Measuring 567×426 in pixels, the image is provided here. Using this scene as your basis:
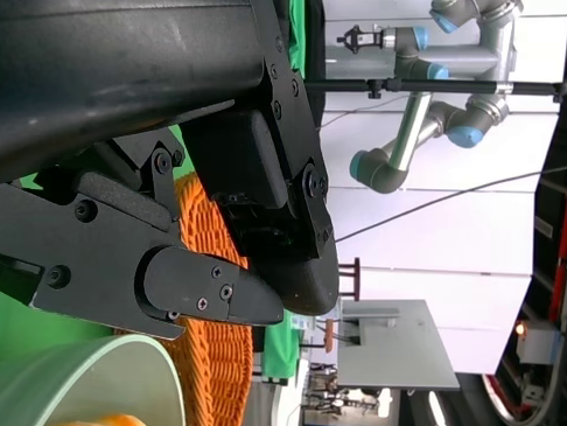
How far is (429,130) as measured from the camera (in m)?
1.781

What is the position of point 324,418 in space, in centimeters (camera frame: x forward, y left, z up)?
(620.1, -56.2, -279.8)

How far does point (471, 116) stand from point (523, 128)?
1.521ft

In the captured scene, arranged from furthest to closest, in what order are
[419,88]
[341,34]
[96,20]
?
1. [341,34]
2. [419,88]
3. [96,20]

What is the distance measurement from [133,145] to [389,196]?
7.261 feet

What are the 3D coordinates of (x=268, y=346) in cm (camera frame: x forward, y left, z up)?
(104.4, 3.4, -30.4)

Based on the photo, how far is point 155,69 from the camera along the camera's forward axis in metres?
0.085

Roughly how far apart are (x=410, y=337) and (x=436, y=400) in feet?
16.885

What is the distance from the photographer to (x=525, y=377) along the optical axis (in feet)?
15.977

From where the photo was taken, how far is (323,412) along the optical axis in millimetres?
6181

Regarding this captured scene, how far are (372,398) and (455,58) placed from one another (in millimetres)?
5394

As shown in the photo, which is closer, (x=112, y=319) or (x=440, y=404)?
(x=112, y=319)

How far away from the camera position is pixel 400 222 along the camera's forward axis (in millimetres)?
2238

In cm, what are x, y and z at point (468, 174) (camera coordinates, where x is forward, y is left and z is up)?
(217.0, -87.6, 18.3)

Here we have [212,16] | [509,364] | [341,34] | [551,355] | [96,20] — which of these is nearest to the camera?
[96,20]

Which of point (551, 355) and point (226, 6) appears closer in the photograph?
point (226, 6)

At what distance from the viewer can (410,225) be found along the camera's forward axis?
2235mm

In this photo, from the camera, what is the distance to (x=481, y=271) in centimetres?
226.1

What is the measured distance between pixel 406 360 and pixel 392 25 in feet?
4.639

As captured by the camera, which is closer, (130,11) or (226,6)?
(130,11)

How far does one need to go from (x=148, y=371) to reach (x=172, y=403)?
0.098ft

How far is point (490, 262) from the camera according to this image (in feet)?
7.343

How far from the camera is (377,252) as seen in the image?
7.474 ft
